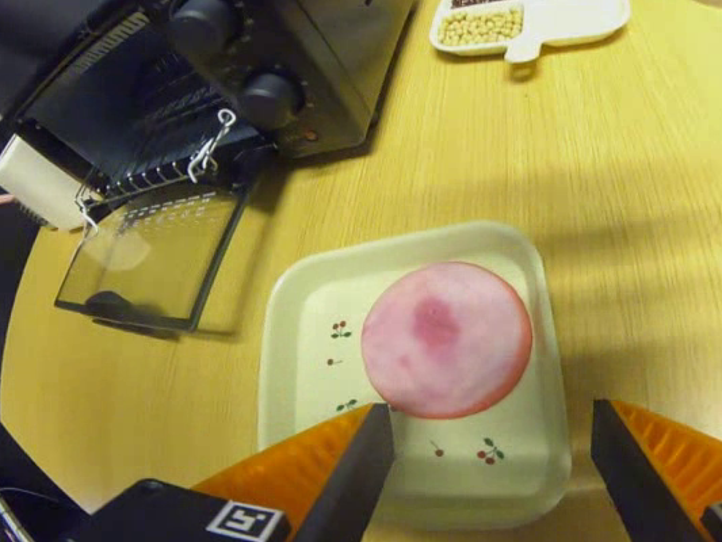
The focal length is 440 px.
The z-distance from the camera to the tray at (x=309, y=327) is 0.250 metres.
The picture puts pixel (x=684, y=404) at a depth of 0.133 metres.
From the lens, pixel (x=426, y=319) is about 0.206 metres away.
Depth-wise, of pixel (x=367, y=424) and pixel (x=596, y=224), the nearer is pixel (x=367, y=424).
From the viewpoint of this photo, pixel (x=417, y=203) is 0.251 metres away.
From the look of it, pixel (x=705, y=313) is 0.143 metres from the camera.
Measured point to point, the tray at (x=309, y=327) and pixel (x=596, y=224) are 0.166 metres apart.
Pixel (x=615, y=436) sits 0.106 metres from the camera.
